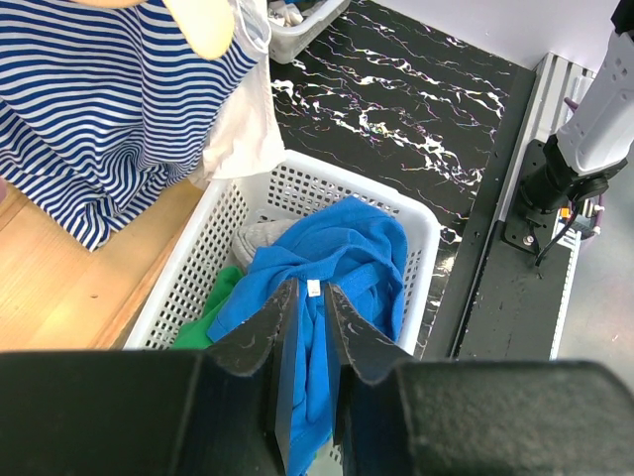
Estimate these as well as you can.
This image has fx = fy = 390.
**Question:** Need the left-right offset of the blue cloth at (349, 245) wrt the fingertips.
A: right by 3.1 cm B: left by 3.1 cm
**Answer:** A

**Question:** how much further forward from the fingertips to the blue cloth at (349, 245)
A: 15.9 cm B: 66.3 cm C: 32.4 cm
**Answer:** A

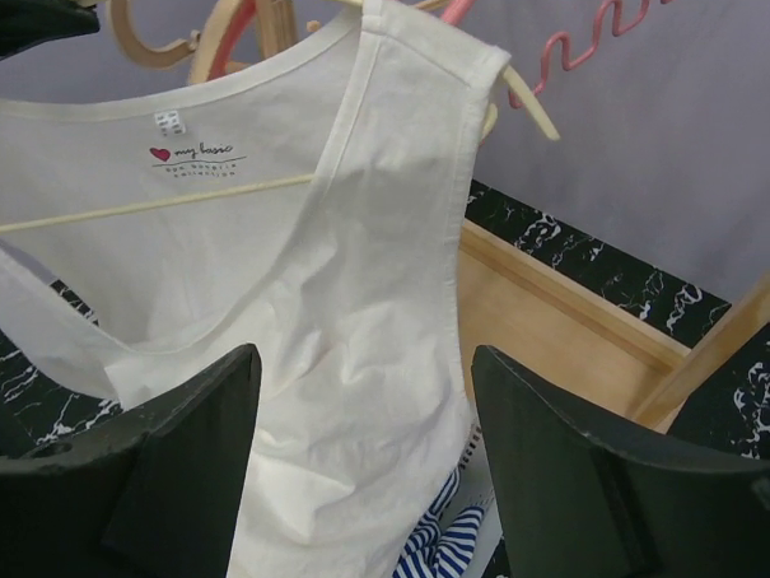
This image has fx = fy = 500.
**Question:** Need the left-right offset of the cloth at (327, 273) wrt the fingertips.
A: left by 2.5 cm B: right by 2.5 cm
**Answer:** A

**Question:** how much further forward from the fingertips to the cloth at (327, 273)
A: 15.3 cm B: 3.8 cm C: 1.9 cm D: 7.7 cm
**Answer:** A

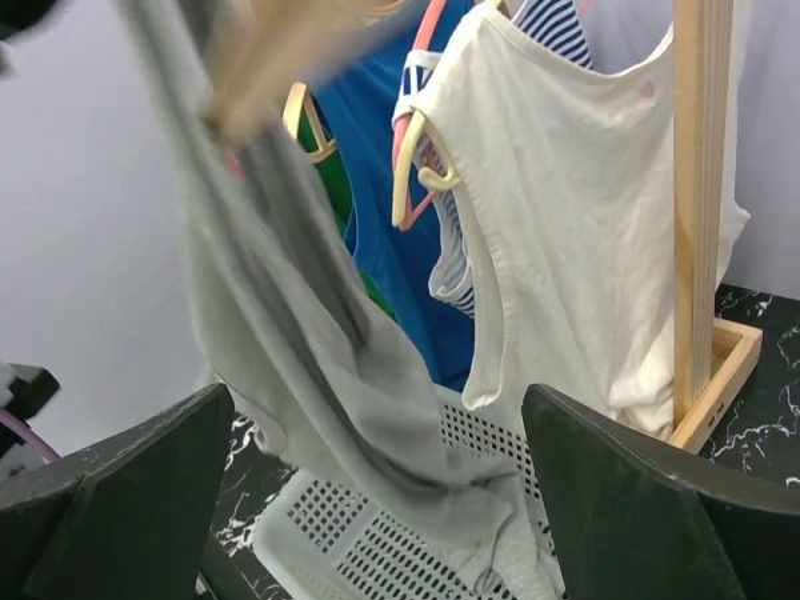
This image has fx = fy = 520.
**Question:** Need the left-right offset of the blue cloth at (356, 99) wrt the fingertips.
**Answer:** left by 1.6 cm

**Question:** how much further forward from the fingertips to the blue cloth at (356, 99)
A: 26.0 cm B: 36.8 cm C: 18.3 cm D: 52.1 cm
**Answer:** B

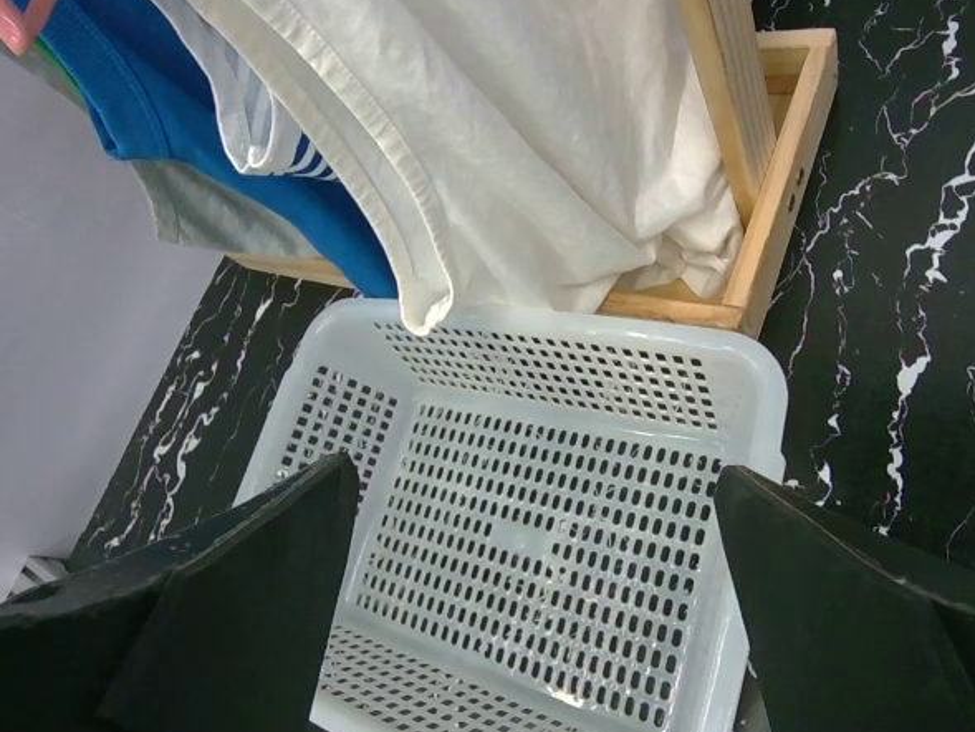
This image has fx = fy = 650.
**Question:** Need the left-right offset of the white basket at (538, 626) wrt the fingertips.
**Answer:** right by 0.4 cm

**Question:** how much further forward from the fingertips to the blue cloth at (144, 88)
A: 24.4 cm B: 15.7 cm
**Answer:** A

